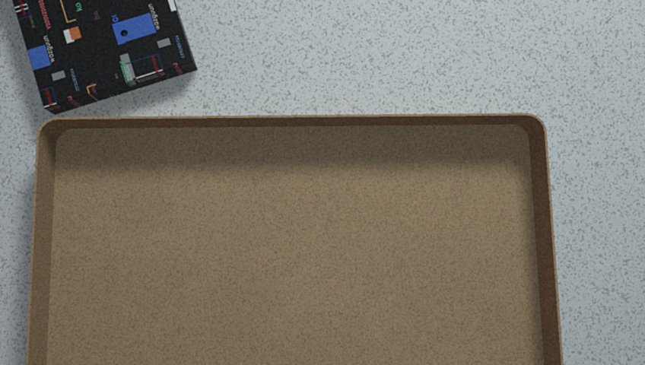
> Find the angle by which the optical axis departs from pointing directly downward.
8 deg
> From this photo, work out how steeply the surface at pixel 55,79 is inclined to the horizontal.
0 deg
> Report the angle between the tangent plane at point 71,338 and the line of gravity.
90 deg
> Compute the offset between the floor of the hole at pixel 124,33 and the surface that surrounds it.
0.005 metres
